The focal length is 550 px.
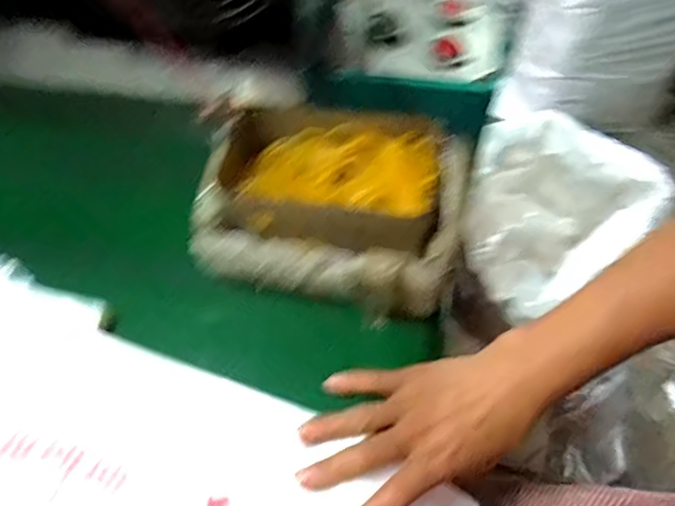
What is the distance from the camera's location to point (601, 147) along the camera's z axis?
0.715m

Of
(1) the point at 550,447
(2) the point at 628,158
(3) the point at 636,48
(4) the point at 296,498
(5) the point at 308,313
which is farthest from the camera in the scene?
(3) the point at 636,48

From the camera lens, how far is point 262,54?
0.463 meters

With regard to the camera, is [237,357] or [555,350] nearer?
[555,350]

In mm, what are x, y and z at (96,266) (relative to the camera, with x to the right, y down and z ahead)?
(-243, 14, 553)

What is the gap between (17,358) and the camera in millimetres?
399

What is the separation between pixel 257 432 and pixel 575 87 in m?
1.247

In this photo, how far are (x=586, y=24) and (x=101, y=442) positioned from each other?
1244mm

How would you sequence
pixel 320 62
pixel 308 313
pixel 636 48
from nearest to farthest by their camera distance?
pixel 320 62
pixel 308 313
pixel 636 48

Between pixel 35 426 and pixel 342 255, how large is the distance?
243 millimetres

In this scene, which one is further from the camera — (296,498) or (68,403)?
(68,403)

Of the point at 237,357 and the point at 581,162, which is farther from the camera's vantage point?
the point at 581,162

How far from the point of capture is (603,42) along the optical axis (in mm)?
1234

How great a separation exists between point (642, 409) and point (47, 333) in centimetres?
105.1

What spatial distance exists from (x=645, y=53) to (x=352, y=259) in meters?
1.231

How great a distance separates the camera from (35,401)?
38.5 cm

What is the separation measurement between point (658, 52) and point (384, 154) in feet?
3.911

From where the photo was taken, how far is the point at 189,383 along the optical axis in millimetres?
392

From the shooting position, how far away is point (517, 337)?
1.202 feet

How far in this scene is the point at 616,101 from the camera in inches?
52.99

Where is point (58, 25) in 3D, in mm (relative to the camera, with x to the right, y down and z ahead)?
(-260, -212, 511)

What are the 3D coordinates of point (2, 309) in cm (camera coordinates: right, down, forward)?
(-25.6, 4.3, 41.9)

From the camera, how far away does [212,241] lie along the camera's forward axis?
426mm
